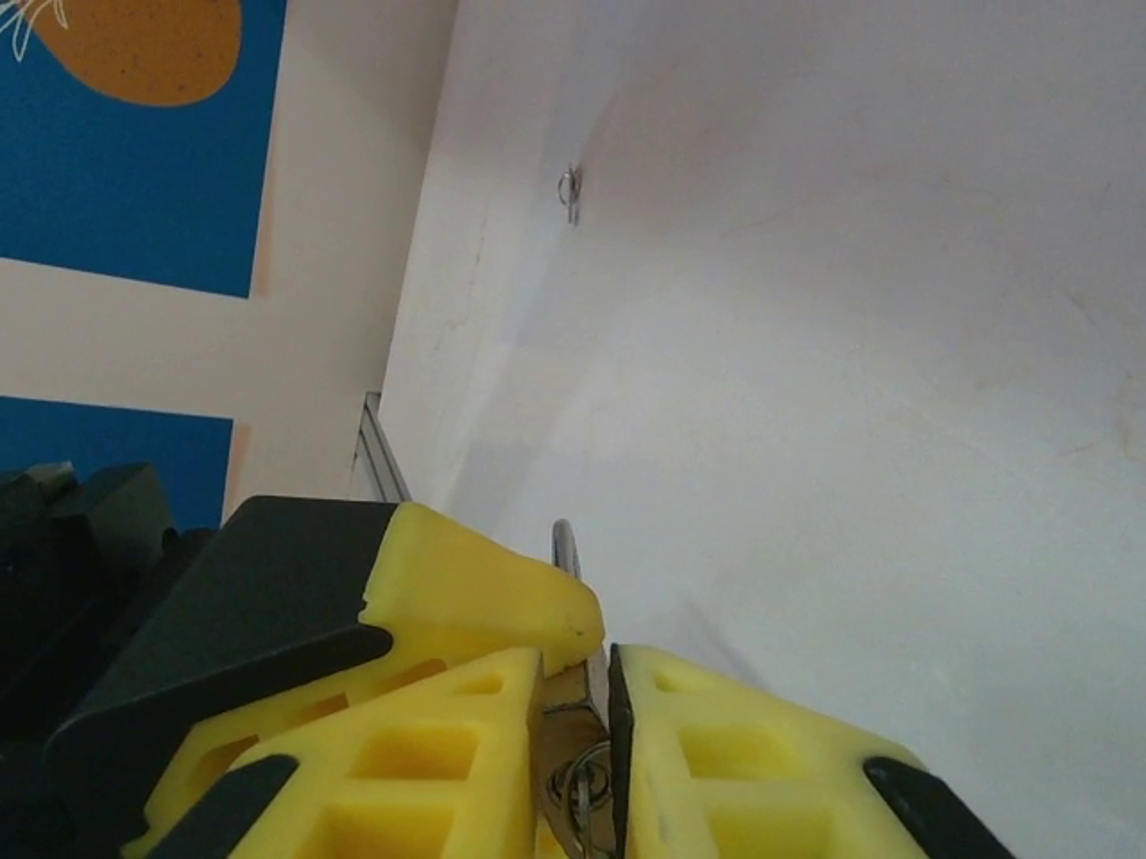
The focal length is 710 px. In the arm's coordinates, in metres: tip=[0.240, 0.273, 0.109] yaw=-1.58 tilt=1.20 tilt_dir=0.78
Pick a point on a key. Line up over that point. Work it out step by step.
Key: at (577, 782)
Where the gripper would land: (1011, 659)
Error right in the image ~ -0.011 m
Error up in the image ~ -0.015 m
Image right, in the arm's axes = (cos(yaw), sin(yaw)) = (cos(-1.58), sin(-1.58)) = (-0.009, -1.000)
Image up, in the arm's axes = (-sin(yaw), cos(yaw)) = (1.000, -0.009)
Move = error right * image right + error up * image up = -0.011 * (-0.009, -1.000) + (-0.015) * (1.000, -0.009) = (-0.015, 0.011) m
Target = tip + move = (0.240, 0.273) + (-0.015, 0.011) = (0.225, 0.284) m
Distance to move = sqrt((-0.015)**2 + 0.011**2) = 0.019 m
Lined up before moving (within 0.02 m)? 0.019 < 0.02, so yes
